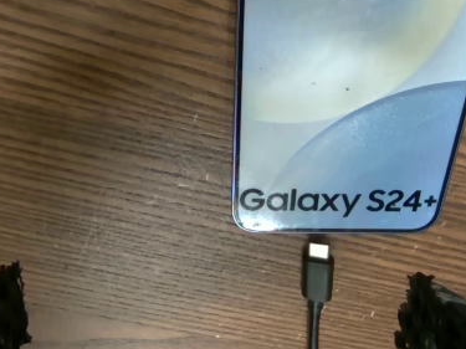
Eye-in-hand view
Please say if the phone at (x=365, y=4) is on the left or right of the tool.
right
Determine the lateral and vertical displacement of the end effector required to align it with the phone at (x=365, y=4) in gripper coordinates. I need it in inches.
right: 1.7 inches; up: 2.4 inches
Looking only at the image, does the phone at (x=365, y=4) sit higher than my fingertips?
yes
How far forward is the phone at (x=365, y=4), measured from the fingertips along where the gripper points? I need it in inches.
approximately 2.2 inches
